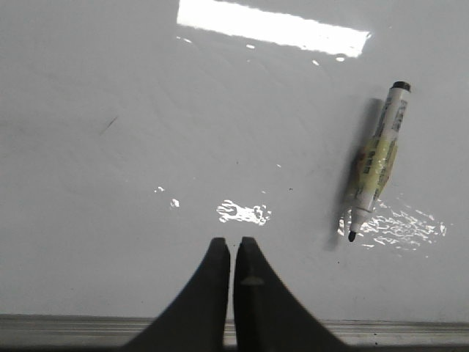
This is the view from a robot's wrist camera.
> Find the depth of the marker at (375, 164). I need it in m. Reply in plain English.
From the lens, the marker at (375, 164) is about 0.269 meters away.
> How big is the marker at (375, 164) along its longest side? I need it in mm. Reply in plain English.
The longest side of the marker at (375, 164) is approximately 128 millimeters.
